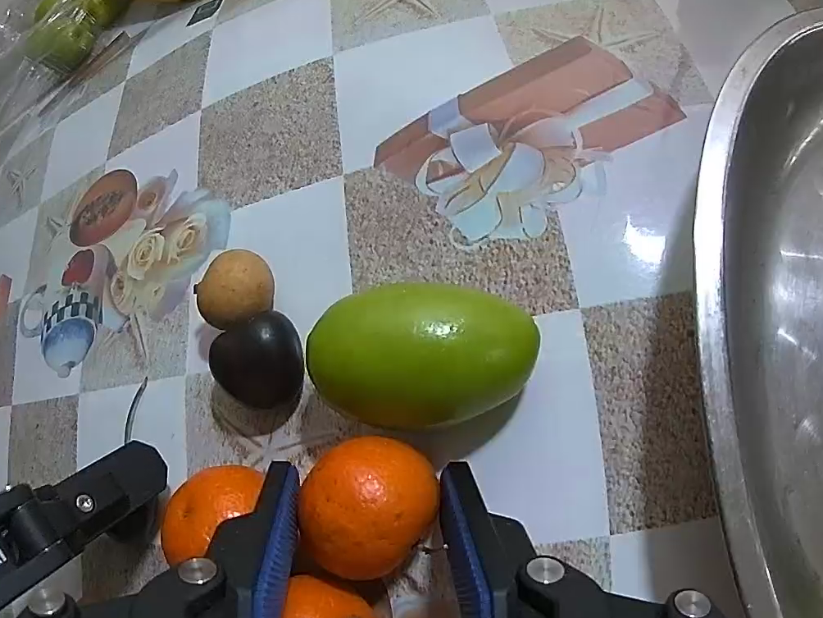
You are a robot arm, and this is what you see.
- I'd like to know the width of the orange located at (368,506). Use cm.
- 3.2 centimetres
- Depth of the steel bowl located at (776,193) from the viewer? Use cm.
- 10.7 centimetres
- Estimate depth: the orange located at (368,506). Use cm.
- 10.6 centimetres
